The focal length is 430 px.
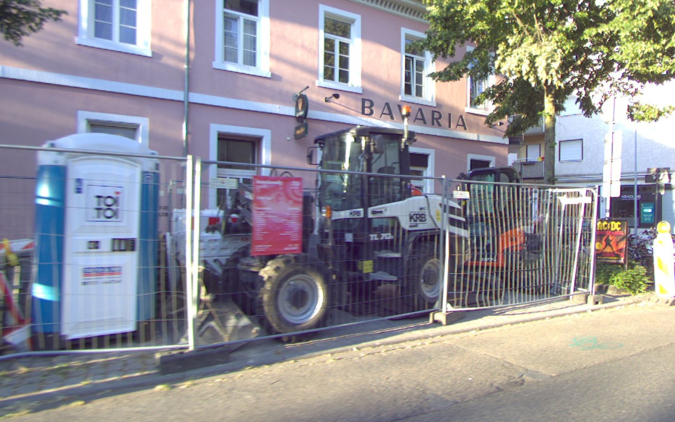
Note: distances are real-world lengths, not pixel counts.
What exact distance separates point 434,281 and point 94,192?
14.6 ft

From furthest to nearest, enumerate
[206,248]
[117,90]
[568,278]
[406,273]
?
[117,90], [568,278], [206,248], [406,273]

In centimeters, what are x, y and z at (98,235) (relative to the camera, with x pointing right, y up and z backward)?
(-265, -26, -494)

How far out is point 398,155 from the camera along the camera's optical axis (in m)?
6.24

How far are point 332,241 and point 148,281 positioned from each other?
227 cm

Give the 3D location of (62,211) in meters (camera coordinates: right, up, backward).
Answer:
(-2.91, 0.00, -4.74)

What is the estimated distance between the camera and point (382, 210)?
615cm

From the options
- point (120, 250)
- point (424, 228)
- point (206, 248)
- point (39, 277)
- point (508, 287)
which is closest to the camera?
point (39, 277)

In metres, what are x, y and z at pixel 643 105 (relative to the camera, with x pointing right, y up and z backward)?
(7.65, 2.53, -10.41)

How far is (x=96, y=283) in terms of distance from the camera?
194 inches

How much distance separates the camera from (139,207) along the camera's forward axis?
17.0 feet

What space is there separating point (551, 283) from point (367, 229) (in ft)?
14.5

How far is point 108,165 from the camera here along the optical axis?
5.00 metres

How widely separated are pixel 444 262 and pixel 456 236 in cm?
59

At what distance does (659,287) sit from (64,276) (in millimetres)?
9654

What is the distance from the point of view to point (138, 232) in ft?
17.0

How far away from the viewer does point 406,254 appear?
6178 millimetres

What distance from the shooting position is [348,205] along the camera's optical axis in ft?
19.8

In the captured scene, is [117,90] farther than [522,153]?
No

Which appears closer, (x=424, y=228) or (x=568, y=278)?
(x=424, y=228)

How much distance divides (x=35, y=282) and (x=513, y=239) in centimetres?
747

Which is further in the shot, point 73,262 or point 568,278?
point 568,278

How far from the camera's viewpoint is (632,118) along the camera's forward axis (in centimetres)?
1110
